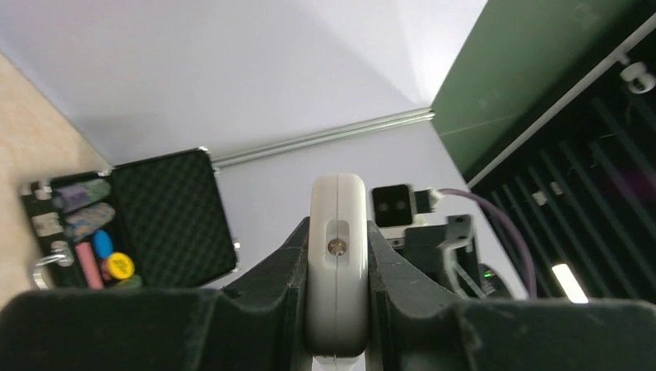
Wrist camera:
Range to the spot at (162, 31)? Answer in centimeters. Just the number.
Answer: 62.5
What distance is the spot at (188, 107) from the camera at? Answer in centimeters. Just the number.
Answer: 82.0
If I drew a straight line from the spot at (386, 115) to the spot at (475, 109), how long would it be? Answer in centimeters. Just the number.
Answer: 120.8
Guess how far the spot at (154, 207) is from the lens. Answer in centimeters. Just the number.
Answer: 75.1
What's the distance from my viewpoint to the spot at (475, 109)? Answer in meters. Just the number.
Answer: 2.115
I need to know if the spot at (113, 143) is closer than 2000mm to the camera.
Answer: Yes
